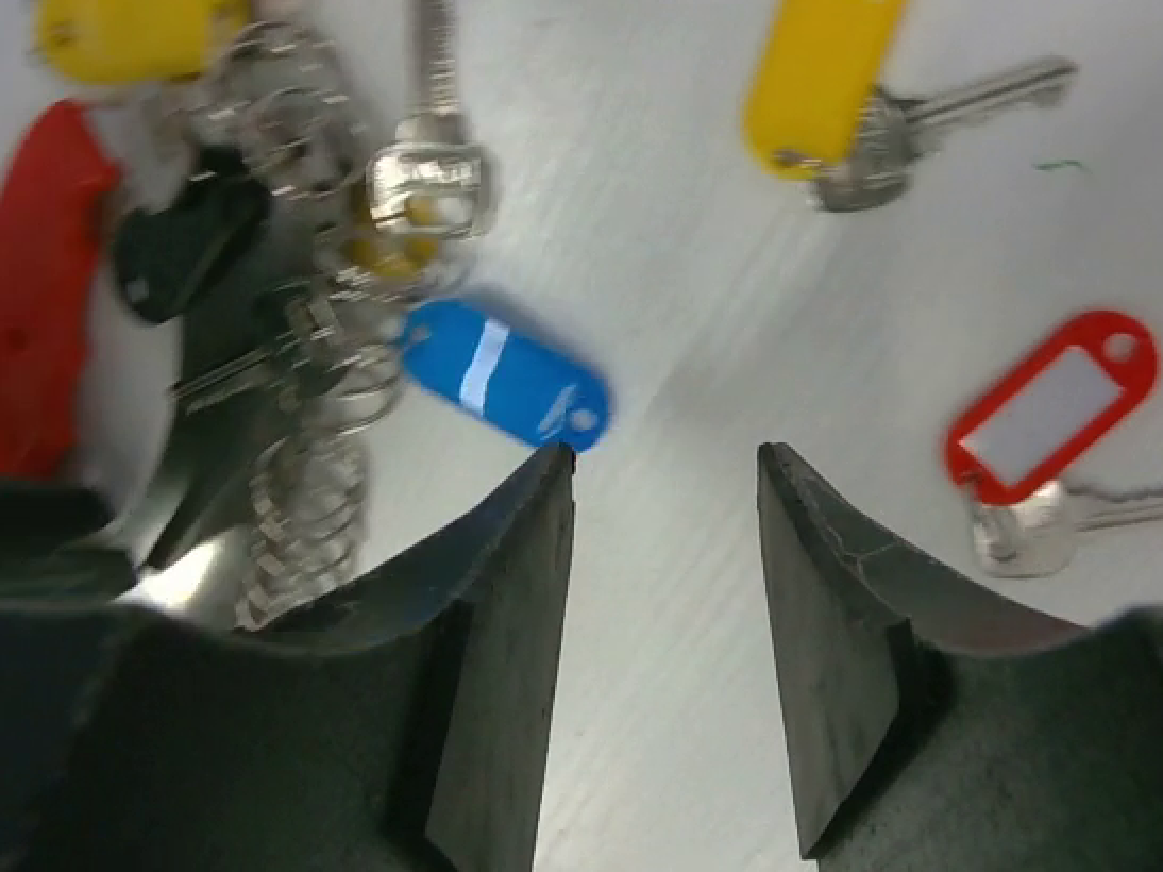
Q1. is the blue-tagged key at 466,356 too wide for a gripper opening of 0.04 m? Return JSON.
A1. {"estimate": false}

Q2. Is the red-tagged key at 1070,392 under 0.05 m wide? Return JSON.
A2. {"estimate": true}

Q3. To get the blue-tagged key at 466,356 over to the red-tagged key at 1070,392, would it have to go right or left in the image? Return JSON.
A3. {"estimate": "right"}

